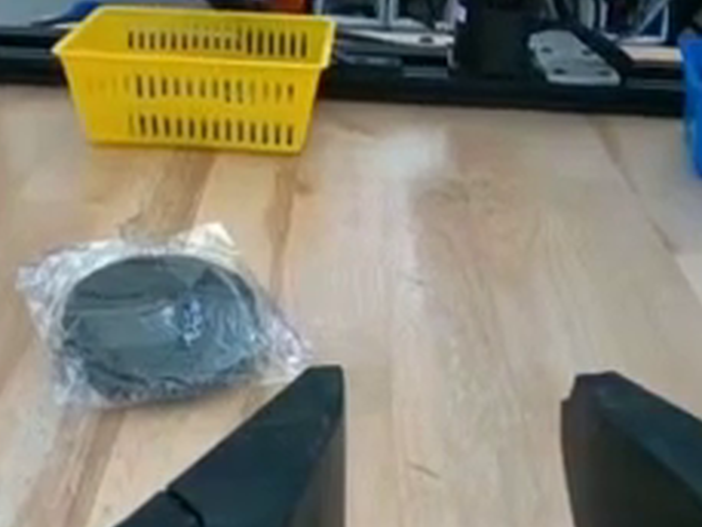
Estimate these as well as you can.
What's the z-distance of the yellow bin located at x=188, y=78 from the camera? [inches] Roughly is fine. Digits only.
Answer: 22
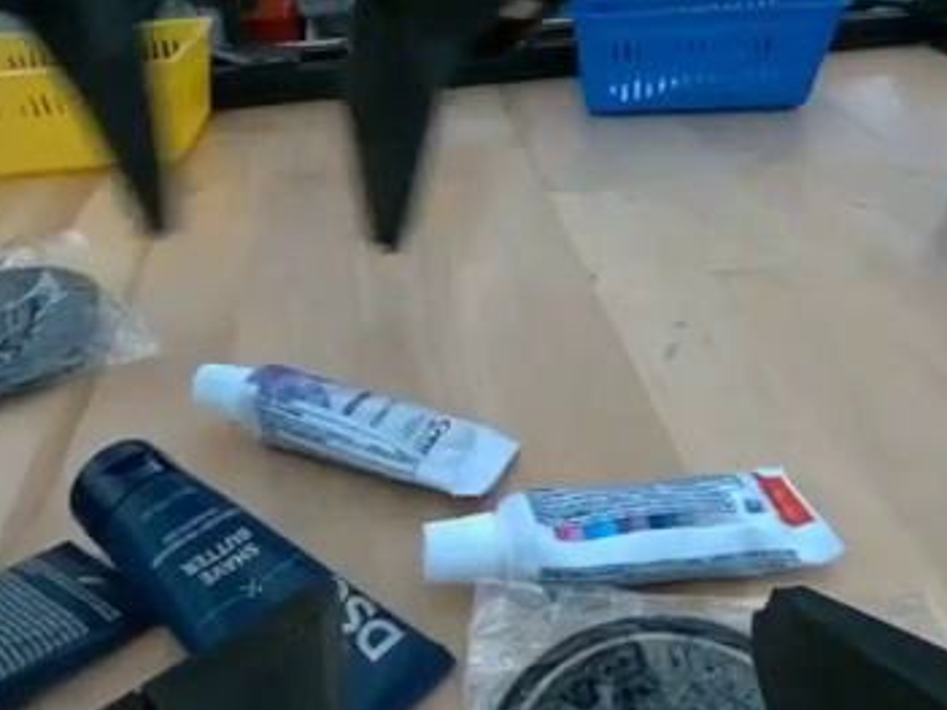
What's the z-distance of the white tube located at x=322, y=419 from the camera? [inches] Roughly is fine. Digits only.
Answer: 10
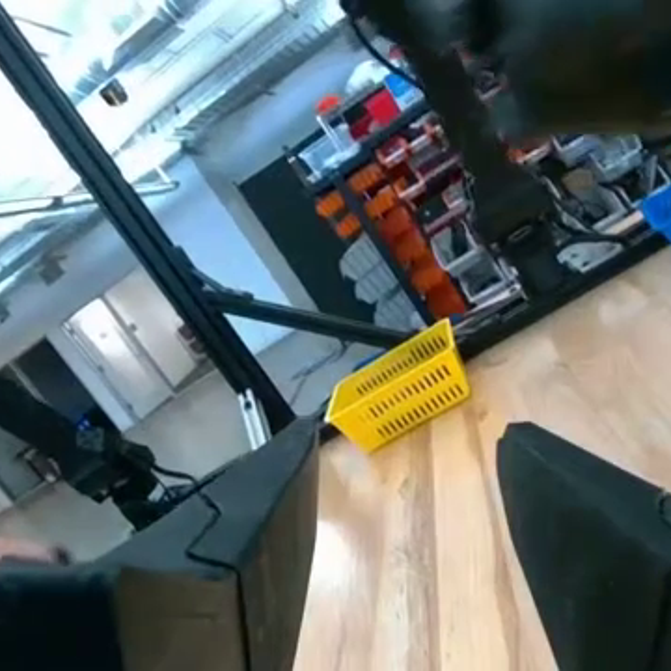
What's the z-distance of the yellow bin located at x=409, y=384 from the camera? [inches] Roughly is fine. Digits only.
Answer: 24
